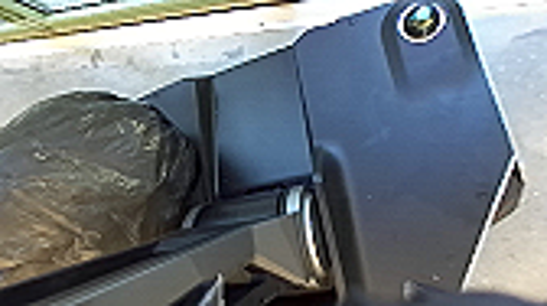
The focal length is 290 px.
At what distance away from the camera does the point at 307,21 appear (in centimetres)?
75.3

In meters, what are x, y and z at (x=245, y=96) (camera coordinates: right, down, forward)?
(-0.050, -0.107, 0.551)

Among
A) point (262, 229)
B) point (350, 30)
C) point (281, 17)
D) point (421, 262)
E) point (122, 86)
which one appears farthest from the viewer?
point (122, 86)

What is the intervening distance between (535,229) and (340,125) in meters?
0.467

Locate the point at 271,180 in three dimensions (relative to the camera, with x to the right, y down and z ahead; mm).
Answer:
(-1, 45, 482)

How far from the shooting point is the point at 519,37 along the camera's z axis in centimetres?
58.0

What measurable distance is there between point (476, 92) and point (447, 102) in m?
0.035

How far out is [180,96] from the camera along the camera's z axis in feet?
1.827

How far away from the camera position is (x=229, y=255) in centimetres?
23.7

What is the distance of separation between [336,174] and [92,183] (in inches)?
12.04

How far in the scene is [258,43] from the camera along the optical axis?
801 millimetres

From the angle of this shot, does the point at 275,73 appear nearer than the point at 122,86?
Yes

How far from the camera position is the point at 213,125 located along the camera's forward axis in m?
0.558

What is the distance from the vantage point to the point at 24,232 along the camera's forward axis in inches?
11.69

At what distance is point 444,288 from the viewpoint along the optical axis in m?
0.352

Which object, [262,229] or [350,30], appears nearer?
[262,229]

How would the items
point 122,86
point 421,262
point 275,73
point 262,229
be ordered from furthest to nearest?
point 122,86 > point 275,73 > point 421,262 > point 262,229

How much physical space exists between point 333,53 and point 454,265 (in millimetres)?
328

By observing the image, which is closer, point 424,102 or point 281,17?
point 424,102

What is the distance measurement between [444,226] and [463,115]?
14.4 centimetres

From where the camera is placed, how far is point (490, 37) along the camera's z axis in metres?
0.597

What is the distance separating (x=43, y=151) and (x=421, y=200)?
45.2cm

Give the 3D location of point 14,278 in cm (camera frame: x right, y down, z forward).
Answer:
(-25.5, 12.4, 29.0)
